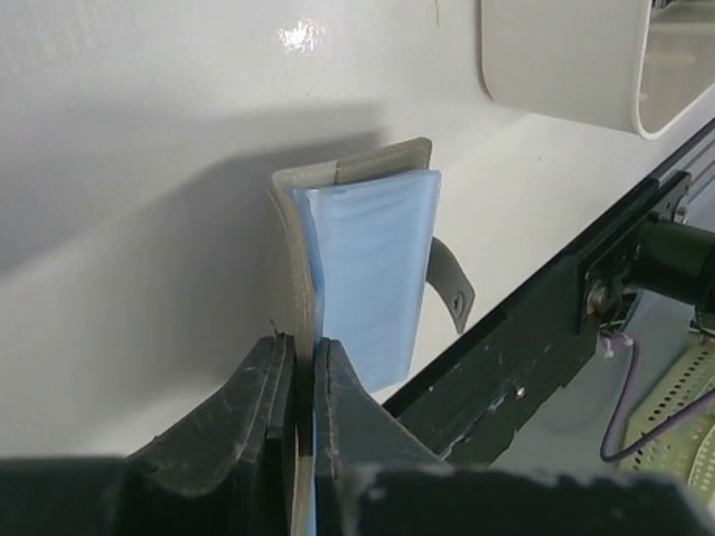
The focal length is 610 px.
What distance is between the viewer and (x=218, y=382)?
24.1 cm

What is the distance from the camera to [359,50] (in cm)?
23.7

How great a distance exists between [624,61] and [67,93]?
0.200 m

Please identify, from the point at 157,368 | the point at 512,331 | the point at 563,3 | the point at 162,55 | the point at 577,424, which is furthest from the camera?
the point at 577,424

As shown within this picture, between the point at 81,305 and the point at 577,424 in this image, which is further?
the point at 577,424

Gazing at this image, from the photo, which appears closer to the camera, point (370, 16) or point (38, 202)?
point (38, 202)

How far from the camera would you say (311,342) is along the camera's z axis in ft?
0.434

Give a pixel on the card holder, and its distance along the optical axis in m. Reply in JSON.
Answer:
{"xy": [372, 268], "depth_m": 0.211}

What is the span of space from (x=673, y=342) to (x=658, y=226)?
1.043 feet

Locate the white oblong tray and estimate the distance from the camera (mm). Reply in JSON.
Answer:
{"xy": [555, 48], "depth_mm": 258}

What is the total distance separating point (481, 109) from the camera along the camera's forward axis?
31.0cm

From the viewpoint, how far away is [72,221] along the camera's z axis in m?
0.176

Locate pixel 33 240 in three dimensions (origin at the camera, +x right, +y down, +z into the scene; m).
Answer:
(-0.093, -0.008, 0.170)

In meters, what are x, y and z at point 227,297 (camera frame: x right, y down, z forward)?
(-0.050, 0.011, 0.230)

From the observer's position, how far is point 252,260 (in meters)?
0.233

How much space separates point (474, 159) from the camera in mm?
320

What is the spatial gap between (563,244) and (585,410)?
0.791 feet

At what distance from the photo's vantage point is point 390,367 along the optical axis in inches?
9.51

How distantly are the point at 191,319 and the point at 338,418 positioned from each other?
0.467 ft
